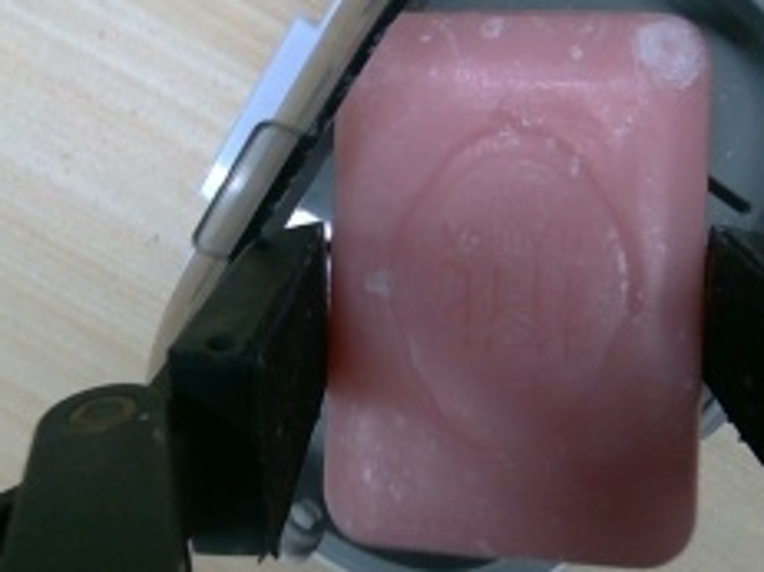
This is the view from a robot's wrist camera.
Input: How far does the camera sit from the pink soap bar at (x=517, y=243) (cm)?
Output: That's 9.0 cm.
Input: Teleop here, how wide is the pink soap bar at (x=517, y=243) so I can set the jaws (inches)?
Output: About 1.9 in.
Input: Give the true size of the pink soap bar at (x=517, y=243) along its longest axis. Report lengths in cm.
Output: Probably 7.0 cm.
